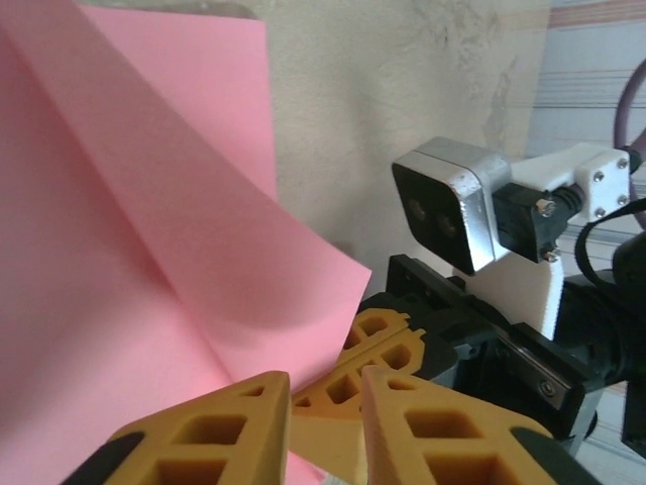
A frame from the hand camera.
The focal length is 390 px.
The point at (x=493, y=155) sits 13 cm from the camera.
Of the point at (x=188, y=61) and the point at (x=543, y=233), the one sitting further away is the point at (x=543, y=233).
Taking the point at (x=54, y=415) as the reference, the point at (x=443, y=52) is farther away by 15 cm.
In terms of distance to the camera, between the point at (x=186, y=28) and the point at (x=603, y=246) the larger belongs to the point at (x=603, y=246).
